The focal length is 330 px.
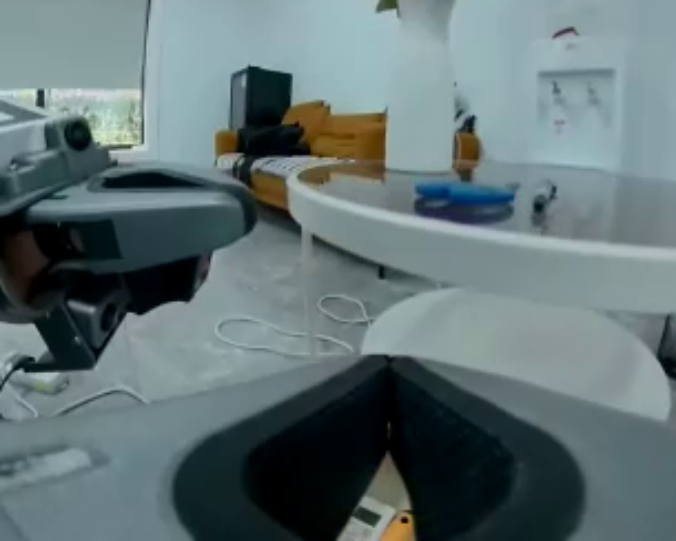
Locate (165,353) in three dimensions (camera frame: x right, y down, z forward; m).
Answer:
(-0.415, 0.210, 0.801)

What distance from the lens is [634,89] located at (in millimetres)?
786

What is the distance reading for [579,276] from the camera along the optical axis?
0.12 meters

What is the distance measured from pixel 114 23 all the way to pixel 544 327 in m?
3.73

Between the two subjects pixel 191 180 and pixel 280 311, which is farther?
pixel 280 311

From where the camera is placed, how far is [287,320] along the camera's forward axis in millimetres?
965

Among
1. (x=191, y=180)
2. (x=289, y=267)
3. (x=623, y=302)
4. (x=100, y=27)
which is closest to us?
(x=623, y=302)

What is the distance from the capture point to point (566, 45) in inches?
28.18

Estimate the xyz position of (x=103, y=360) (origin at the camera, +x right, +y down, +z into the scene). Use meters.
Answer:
(-0.555, 0.232, 0.748)

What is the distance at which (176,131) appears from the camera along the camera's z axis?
282.8 centimetres

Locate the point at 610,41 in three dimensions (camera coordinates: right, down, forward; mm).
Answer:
(786, -632, 617)

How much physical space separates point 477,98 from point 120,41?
3.13m

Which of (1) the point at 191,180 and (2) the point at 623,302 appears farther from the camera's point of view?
(1) the point at 191,180

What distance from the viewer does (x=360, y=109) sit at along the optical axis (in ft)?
6.50

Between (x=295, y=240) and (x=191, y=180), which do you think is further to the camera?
(x=295, y=240)

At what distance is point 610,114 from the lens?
0.70 meters

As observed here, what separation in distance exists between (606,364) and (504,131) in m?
1.20

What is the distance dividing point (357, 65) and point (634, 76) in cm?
162.8

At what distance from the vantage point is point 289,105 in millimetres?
2618

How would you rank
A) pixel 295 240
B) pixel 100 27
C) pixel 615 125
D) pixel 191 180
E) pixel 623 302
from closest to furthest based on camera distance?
pixel 623 302, pixel 191 180, pixel 615 125, pixel 295 240, pixel 100 27

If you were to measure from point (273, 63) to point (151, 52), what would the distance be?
1.15 m

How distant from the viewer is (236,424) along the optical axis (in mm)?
72

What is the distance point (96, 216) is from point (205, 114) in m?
3.31
